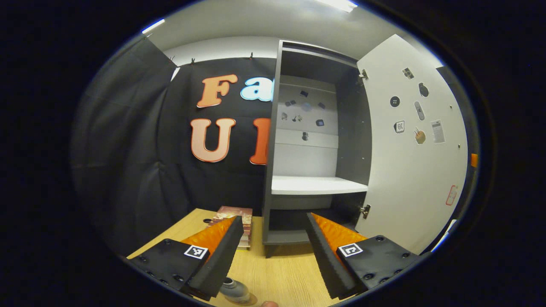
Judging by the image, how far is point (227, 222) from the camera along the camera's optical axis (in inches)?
4.75

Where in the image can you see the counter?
[282, 272]

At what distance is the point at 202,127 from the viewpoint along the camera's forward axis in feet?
2.596

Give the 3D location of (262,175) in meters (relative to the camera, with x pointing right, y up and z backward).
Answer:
(-0.058, -0.135, -0.794)

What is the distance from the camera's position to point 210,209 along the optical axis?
2.624ft

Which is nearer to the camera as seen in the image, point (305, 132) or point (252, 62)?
point (305, 132)

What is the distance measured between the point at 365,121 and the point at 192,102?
3.447ft

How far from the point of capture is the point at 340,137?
640mm

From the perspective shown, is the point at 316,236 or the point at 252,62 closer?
the point at 316,236

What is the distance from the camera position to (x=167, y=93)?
2.477ft

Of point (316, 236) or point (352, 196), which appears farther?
point (352, 196)

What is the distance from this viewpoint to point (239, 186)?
0.793 metres

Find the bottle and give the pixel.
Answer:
(236, 291)

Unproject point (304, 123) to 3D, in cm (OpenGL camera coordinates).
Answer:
(16.6, 18.7, -65.6)

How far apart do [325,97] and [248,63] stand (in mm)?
696

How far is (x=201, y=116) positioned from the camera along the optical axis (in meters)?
0.798

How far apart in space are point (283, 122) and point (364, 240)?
641 mm

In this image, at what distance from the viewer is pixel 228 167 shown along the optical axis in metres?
0.786

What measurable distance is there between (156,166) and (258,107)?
0.849 metres
